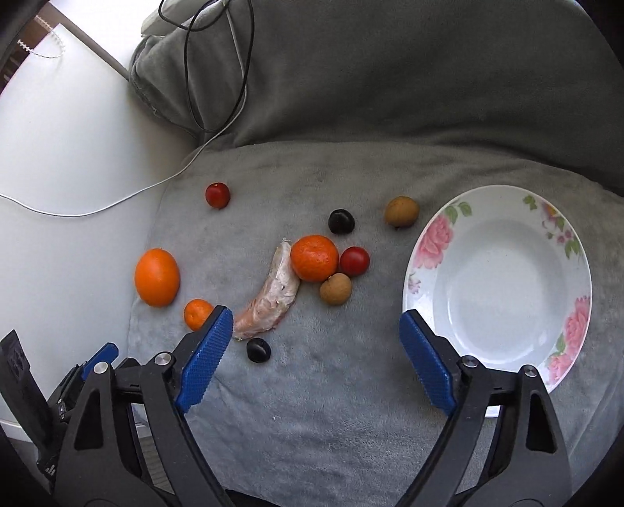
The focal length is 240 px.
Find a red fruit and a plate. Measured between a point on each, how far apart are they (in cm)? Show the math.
Red fruit: at (354, 259), depth ≈ 19.0 cm
Plate: at (499, 279), depth ≈ 15.3 cm
Gap across the image ≈ 12.2 cm
Depth gap = 19.0 - 15.3 = 3.7 cm
Straight-line distance = √(gap across the image² + depth gap²) = √(12.2² + 3.7²) = 12.7 cm
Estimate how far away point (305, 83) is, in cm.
20.4
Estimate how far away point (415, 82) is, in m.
0.170
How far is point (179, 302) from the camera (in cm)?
27.2
